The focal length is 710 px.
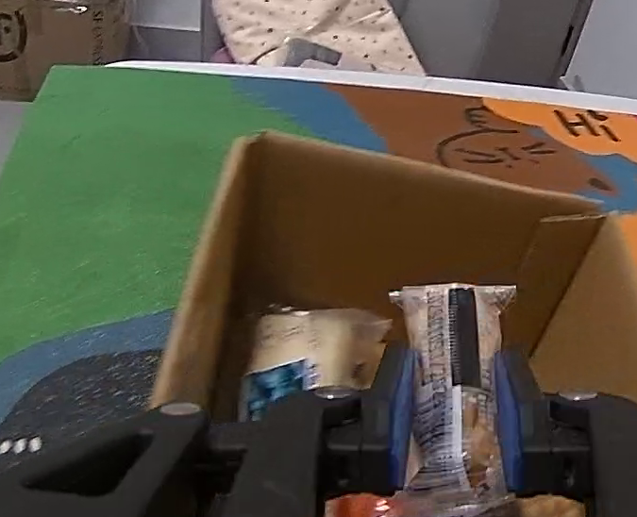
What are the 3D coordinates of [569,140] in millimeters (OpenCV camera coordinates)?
(201, -95, 534)

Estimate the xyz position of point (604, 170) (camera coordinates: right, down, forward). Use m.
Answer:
(0.219, -0.067, 0.507)

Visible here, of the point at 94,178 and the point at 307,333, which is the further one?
the point at 94,178

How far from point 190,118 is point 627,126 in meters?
0.376

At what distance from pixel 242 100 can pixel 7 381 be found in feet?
0.932

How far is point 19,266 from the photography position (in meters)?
0.343

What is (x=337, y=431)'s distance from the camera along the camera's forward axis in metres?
0.106

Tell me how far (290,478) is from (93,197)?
1.121 feet

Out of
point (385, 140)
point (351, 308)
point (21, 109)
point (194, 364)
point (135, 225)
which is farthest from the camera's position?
point (21, 109)

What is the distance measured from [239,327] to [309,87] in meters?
0.273

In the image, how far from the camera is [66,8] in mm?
1586

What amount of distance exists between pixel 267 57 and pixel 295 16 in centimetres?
7.9

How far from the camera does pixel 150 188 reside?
0.410m

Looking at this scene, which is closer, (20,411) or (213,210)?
(213,210)

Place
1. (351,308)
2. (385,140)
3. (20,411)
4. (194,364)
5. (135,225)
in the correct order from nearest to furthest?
1. (194,364)
2. (20,411)
3. (351,308)
4. (135,225)
5. (385,140)

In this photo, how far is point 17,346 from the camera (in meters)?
0.306

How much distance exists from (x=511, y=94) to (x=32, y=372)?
0.452 m

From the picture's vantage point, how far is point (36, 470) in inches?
3.33

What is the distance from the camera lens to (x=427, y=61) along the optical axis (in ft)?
3.575

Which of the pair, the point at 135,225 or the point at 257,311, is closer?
the point at 257,311

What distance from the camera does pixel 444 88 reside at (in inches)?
22.38

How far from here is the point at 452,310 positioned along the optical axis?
15.6 cm

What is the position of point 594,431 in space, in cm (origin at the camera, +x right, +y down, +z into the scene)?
(3.9, 2.6, 9.4)
